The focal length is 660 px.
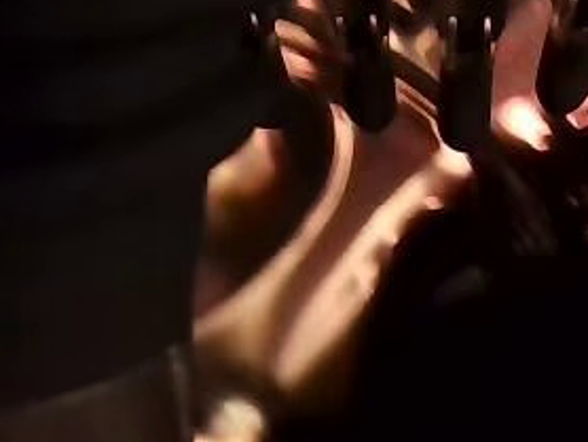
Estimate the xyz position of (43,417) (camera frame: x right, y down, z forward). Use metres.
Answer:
(-0.027, 0.021, 0.074)

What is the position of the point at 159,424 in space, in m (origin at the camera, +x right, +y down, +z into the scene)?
(-0.016, 0.025, 0.082)

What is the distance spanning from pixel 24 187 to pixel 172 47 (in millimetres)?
16

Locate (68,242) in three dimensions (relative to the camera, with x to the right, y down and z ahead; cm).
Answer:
(-2.0, 0.2, 6.3)

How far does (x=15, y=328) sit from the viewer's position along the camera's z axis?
6.6 centimetres

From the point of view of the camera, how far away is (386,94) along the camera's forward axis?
0.503 ft

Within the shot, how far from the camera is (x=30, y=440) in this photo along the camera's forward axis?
7.6 centimetres

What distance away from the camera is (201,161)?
6.6 centimetres

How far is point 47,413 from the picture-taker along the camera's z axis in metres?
0.074

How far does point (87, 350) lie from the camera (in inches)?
2.77

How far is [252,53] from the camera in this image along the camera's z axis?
0.066 meters

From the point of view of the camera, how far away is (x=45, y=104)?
0.182ft

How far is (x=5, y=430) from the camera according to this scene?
7.4 centimetres
